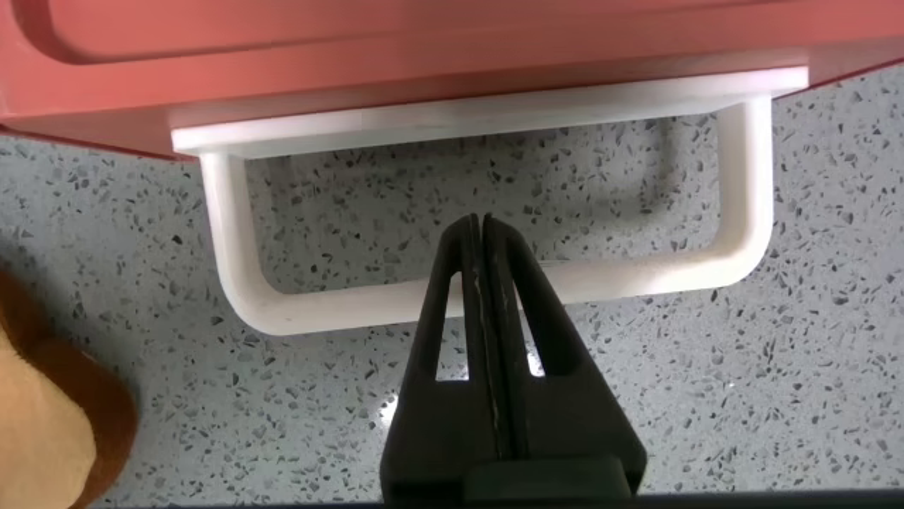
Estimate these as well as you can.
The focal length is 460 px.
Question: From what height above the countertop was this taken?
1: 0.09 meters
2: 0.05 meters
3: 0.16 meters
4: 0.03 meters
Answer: 3

